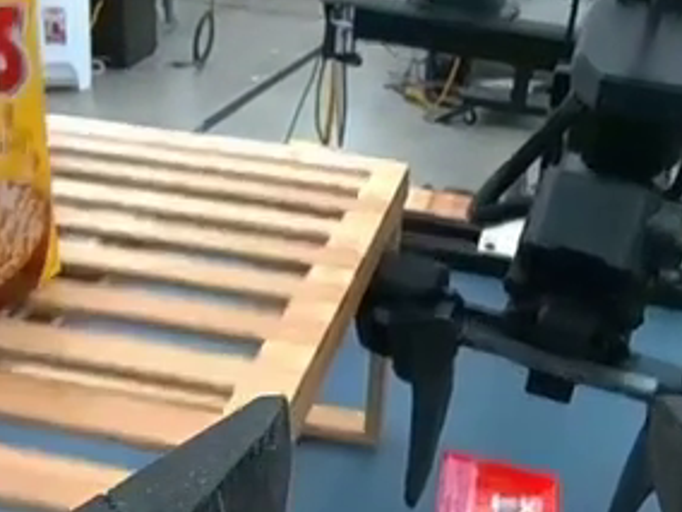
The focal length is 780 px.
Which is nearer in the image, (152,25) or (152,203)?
(152,203)

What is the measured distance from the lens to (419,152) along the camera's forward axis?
336.8cm

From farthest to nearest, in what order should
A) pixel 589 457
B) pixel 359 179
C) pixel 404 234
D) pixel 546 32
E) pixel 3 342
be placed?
pixel 546 32 → pixel 404 234 → pixel 589 457 → pixel 359 179 → pixel 3 342

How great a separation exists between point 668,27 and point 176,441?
0.25 meters

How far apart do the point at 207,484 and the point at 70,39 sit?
4045mm

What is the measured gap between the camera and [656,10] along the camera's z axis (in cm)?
31.4

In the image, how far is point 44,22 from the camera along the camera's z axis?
3.71 meters

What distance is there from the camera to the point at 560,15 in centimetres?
105.0

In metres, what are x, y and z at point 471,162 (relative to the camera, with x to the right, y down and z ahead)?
(0.562, -0.397, 3.295)

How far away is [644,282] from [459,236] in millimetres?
414

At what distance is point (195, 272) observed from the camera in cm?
28.1

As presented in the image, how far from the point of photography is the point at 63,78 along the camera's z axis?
386.3cm

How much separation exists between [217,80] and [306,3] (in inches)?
73.43

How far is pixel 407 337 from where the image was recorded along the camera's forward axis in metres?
0.33

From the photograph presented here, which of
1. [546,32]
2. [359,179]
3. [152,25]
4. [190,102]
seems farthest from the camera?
[152,25]

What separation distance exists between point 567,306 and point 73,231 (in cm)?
20.1

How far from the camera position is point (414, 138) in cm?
352.7

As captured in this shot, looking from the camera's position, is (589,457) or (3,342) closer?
(3,342)

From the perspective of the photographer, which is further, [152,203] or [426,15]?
[426,15]

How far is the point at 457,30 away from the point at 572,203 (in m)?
0.79

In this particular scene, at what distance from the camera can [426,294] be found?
1.088 ft

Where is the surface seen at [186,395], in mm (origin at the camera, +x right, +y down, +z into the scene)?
(-43, 40, 223)

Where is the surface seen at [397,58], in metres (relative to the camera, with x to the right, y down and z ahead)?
(0.346, -1.166, 4.663)
